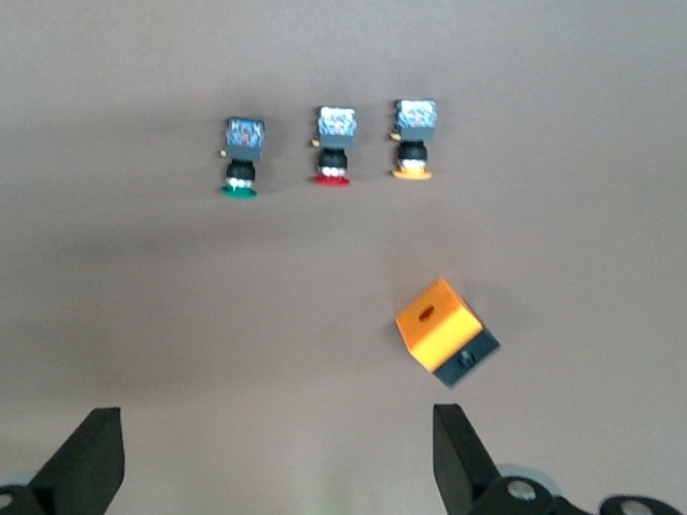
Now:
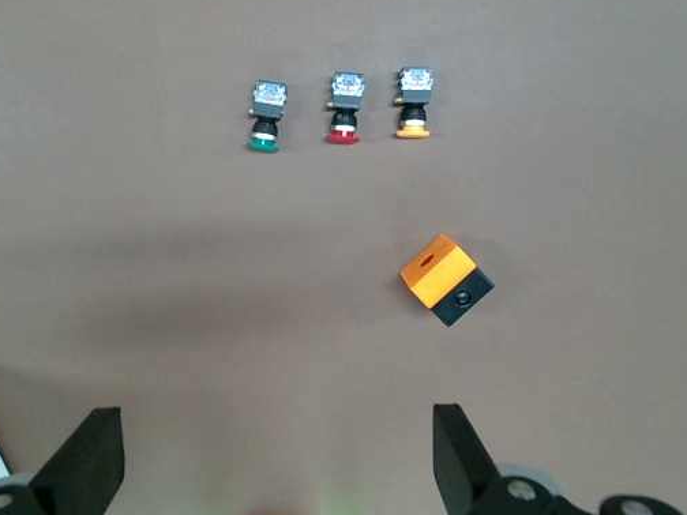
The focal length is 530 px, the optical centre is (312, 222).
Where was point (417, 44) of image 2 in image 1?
[418, 67]
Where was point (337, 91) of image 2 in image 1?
[324, 130]
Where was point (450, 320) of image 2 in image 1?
[452, 382]
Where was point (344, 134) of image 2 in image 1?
[333, 177]
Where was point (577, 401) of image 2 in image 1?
[578, 437]
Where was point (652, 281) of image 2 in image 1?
[664, 318]
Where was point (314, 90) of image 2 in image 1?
[297, 123]
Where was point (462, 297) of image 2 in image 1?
[466, 359]
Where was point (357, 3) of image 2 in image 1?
[347, 19]
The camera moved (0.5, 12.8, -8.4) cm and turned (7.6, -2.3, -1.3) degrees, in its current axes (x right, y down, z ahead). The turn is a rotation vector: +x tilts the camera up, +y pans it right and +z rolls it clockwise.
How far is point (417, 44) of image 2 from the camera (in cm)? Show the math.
In image 1: (418, 67)
Lens distortion: small
With the camera's turn undone = (418, 67) rotated by (-7.6, 2.3, 1.3) degrees = (440, 142)
Disparity in y = 142 - 44 = 98 px
Pixels from centre = 142 - 222 = -80 px
Depth = (focal length · move down - pixels from centre · move ahead) / disparity = (530 · 12.8 - (-80) · (-8.4)) / 98 = (6784 - 672) / 98 = 6112 / 98 = 62.4 cm
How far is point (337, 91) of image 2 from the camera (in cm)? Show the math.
In image 1: (324, 130)
Lens distortion: small
With the camera's turn undone = (324, 130) rotated by (-7.6, 2.3, 1.3) degrees = (346, 202)
Disparity in y = 202 - 91 = 111 px
Pixels from centre = 202 - 222 = -20 px
Depth = (focal length · move down - pixels from centre · move ahead) / disparity = (530 · 12.8 - (-20) · (-8.4)) / 111 = (6784 - 168) / 111 = 6616 / 111 = 59.6 cm
